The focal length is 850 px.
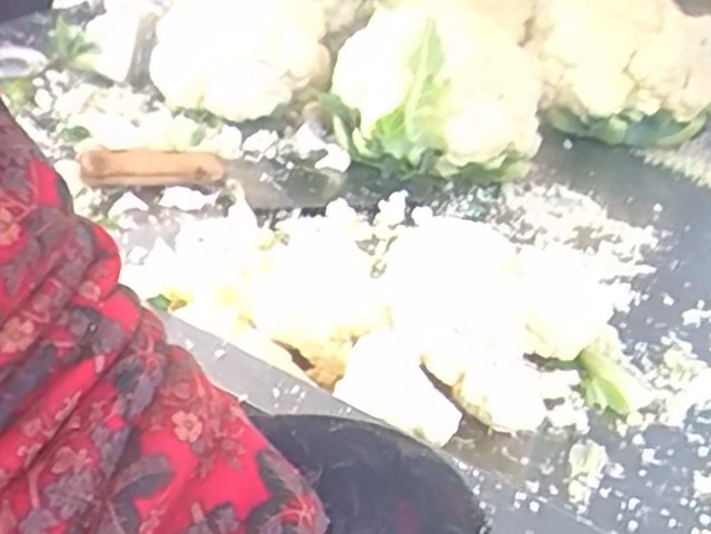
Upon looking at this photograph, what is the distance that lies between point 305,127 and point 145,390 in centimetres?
57.9

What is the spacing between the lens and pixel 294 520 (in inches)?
10.73

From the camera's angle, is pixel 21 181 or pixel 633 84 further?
pixel 633 84

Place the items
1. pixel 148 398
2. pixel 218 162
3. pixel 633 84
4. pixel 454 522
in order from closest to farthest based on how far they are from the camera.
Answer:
pixel 148 398
pixel 454 522
pixel 218 162
pixel 633 84

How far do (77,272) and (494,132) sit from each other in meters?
0.490

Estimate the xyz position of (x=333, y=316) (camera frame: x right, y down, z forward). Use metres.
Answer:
(-0.014, 0.031, 0.548)

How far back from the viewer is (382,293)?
565 millimetres

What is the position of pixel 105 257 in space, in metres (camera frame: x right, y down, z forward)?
(-0.091, -0.004, 0.311)

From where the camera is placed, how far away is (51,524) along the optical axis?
0.249 metres

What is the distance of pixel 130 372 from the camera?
0.919ft

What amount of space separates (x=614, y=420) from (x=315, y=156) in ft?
1.265

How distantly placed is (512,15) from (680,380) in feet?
1.536

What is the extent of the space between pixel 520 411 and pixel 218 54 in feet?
1.771

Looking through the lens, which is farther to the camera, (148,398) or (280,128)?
(280,128)

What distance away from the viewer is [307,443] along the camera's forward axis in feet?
1.133

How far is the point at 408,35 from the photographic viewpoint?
26.83 inches

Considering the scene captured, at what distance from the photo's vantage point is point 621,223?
76.3 centimetres

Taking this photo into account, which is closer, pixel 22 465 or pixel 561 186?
pixel 22 465

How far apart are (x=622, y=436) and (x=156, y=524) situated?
0.368m

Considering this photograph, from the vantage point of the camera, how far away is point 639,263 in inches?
28.07

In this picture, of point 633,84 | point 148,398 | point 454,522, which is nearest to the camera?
point 148,398

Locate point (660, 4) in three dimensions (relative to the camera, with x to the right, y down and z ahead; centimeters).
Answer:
(30.5, -26.2, 83.2)

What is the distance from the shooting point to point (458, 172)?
0.773 m
